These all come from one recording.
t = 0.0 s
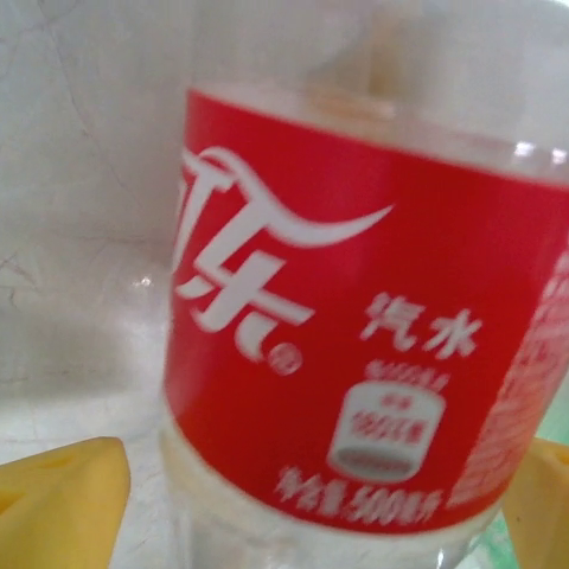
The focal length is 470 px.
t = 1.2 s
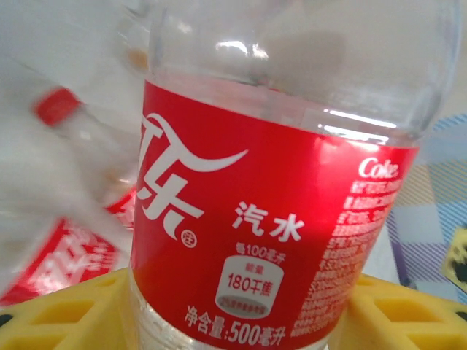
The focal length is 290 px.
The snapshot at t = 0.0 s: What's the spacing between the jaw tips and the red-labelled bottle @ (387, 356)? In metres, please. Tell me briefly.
Something like 0.050 meters.
